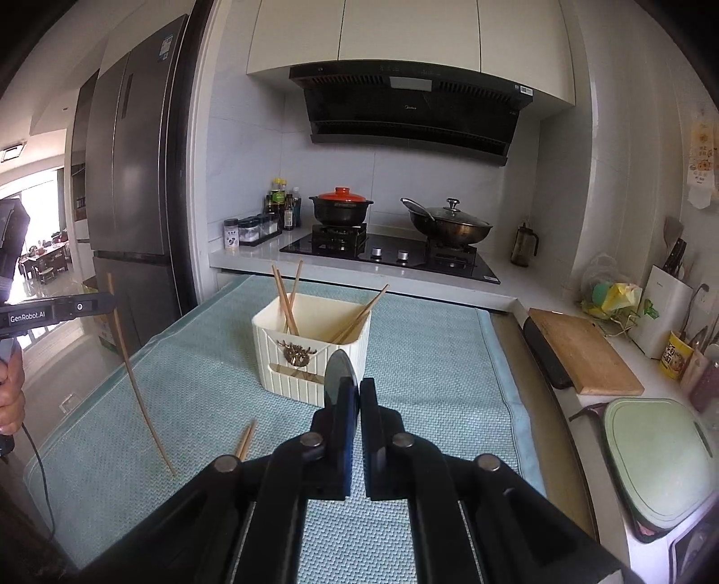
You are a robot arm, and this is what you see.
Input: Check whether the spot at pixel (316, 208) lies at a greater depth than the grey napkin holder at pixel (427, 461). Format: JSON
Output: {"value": null}
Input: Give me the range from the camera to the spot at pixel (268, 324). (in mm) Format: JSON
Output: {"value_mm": 430}
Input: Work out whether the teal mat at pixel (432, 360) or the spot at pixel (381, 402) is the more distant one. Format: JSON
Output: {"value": "teal mat at pixel (432, 360)"}
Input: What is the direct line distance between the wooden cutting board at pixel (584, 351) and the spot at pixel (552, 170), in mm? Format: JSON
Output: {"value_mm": 833}
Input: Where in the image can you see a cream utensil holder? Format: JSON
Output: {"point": [310, 355]}
